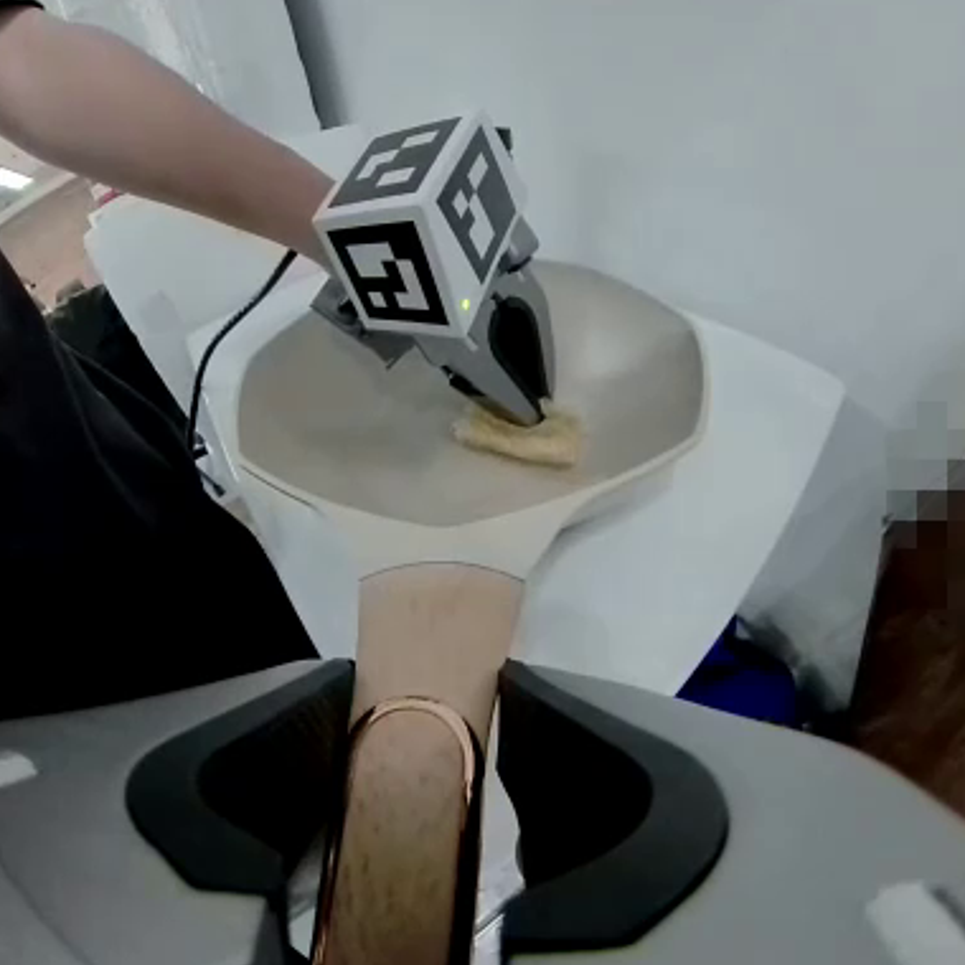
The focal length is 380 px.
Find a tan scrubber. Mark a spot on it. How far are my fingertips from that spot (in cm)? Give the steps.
Where the fingertips would meet: at (407, 665), depth ≈ 10.7 cm
Tan scrubber: at (557, 440), depth ≈ 25.6 cm
Forward = object depth - fingertip depth = 25.6 - 10.7 = 14.9 cm
Right of the fingertips ≈ 9.4 cm
Down from the fingertips ≈ -8.4 cm
Straight-line distance = √(forward² + right² + down²) = √(14.9² + 9.4² + (-8.4)²) = 19.5 cm
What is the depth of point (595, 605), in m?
0.168
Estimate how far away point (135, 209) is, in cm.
45.2
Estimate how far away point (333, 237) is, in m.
0.155
